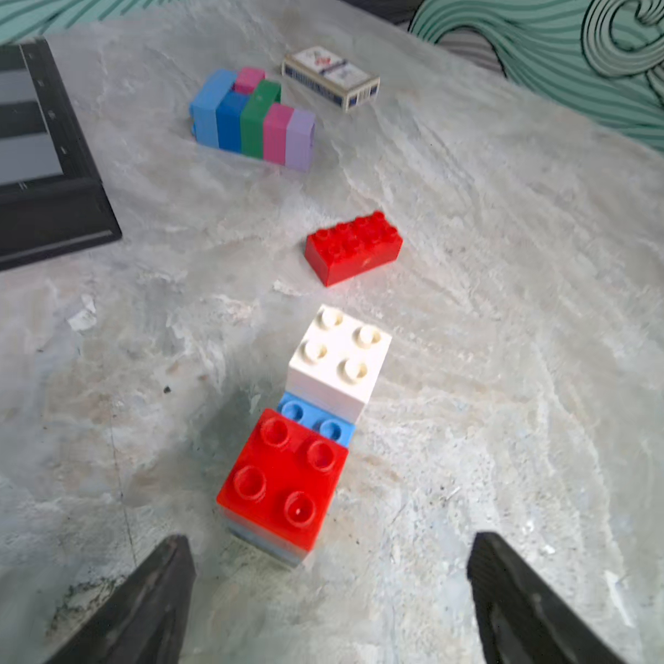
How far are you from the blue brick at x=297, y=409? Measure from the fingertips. 5.9 centimetres.
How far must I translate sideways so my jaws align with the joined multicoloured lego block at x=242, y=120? Left 7.1 centimetres.
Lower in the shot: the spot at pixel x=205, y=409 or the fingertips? The fingertips.
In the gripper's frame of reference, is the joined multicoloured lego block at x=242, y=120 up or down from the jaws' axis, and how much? Up 9.9 centimetres.
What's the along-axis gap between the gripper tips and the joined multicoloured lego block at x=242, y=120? 28.4 centimetres.
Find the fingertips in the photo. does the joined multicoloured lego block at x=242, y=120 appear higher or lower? Higher.
